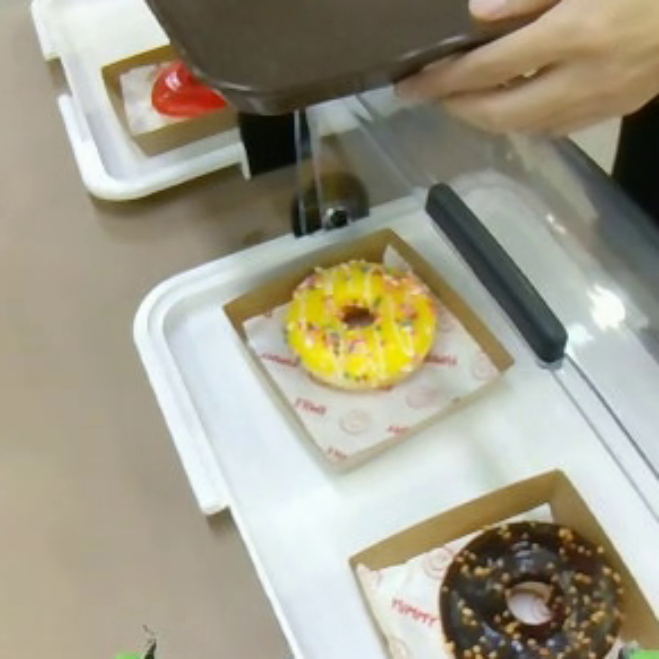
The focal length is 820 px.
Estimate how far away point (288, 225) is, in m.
0.60
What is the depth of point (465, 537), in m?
0.44
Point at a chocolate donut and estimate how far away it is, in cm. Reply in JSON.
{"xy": [533, 555], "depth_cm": 41.2}
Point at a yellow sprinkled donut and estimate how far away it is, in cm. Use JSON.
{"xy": [361, 318], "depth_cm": 50.8}
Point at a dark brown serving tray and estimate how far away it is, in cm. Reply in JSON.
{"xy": [295, 19], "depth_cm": 36.3}
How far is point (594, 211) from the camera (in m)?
0.36
